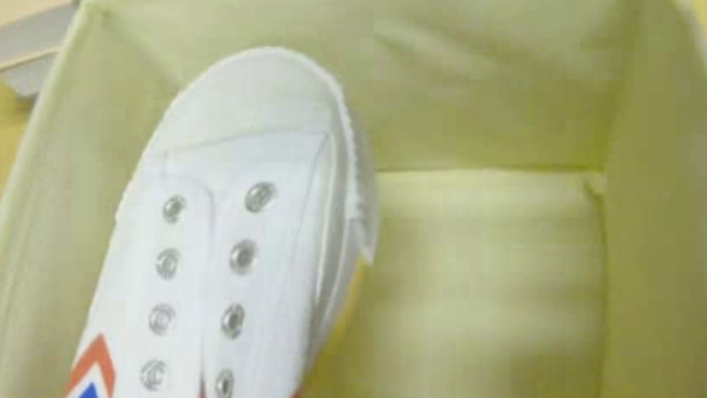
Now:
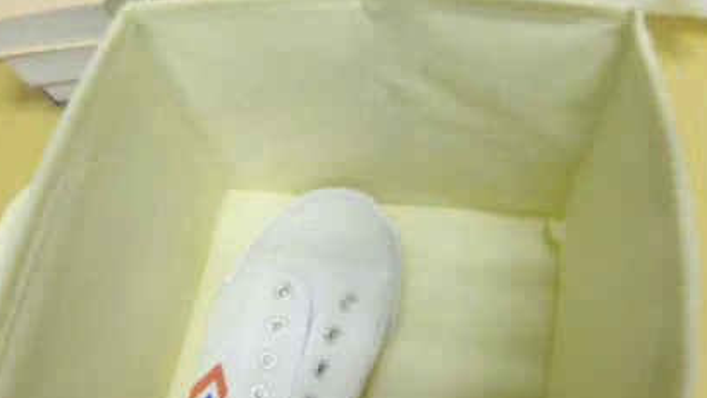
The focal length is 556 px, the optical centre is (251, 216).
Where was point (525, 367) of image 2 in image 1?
[578, 334]
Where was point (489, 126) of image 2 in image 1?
[495, 71]
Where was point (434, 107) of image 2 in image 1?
[431, 57]
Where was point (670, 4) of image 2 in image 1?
out of view
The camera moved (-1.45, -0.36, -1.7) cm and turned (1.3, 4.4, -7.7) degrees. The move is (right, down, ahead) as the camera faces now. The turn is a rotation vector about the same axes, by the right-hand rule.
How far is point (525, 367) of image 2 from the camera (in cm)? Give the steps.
In image 1: (578, 334)
Lens distortion: too large to triangulate
Depth by eye: about 23.8 cm
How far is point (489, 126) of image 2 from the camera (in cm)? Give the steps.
In image 1: (495, 71)
Lens distortion: too large to triangulate
Depth by eye: about 21.1 cm
